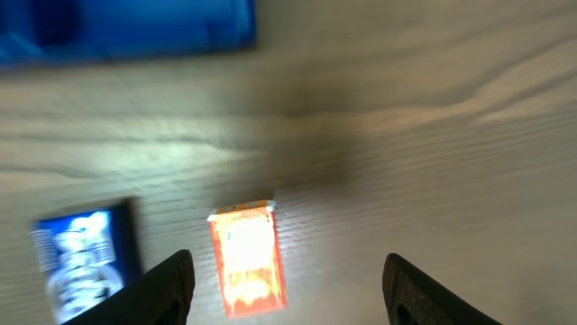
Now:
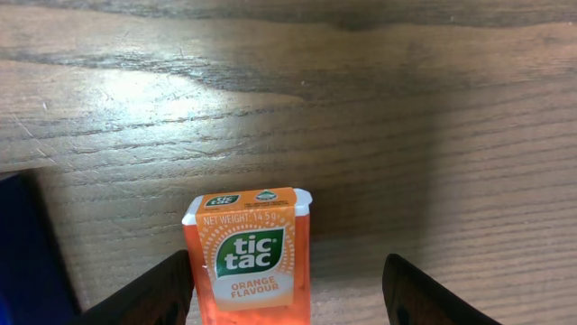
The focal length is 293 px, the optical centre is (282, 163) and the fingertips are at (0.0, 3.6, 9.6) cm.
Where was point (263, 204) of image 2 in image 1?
[250, 207]
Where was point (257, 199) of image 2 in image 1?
[246, 206]
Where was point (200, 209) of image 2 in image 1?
[217, 213]
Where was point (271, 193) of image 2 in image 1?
[254, 203]
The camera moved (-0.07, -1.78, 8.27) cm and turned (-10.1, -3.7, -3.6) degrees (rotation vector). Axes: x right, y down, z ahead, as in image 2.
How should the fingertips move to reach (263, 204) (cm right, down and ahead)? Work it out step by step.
Match in image 1: (250, 207)
Lens distortion: small
Corrected for the turn = (250, 207) rotated by (10.1, 3.7, 3.6) degrees = (268, 153)
Shift in y = 153 − 204 = -51 px
Pixels from centre = 153 − 163 = -10 px
Depth = (focal length × move down − pixels from centre × move ahead) / shift = (293 × (-1.78) − (-10) × 8.27) / (-51) = (-521.54 − (-82.7)) / (-51) = -438.84 / (-51) = 8.6 cm
Right of the camera = (x − centre x) × depth / focal length = (263 − 282) × 8.6 / 293 = -0.6 cm
Down from the camera = (y − centre y) × depth / focal length = (204 − 163) × 8.6 / 293 = 1.2 cm
From the fingertips = (right, down, depth) − fingertips = (-0.6, 1.2, 8.6) − (0.0, 3.6, 9.6) = (-0.6, -2.4, -1.0) cm
Between the fingers? no
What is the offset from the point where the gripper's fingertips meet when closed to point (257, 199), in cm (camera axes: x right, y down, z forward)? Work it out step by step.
Match in image 1: (246, 206)
Lens distortion: small
Corrected for the turn = (246, 206) rotated by (10.1, 3.7, 3.6) degrees = (264, 152)
Shift in y = 152 − 199 = -47 px
Pixels from centre = 152 − 163 = -11 px
Depth = (focal length × move down − pixels from centre × move ahead) / shift = (293 × (-1.78) − (-11) × 8.27) / (-47) = (-521.54 − (-90.97)) / (-47) = -430.57 / (-47) = 9.2 cm
Right of the camera = (x − centre x) × depth / focal length = (257 − 282) × 9.2 / 293 = -0.8 cm
Down from the camera = (y − centre y) × depth / focal length = (199 − 163) × 9.2 / 293 = 1.1 cm
From the fingertips = (right, down, depth) − fingertips = (-0.8, 1.1, 9.2) − (0.0, 3.6, 9.6) = (-0.8, -2.5, -0.4) cm
Between the fingers? no
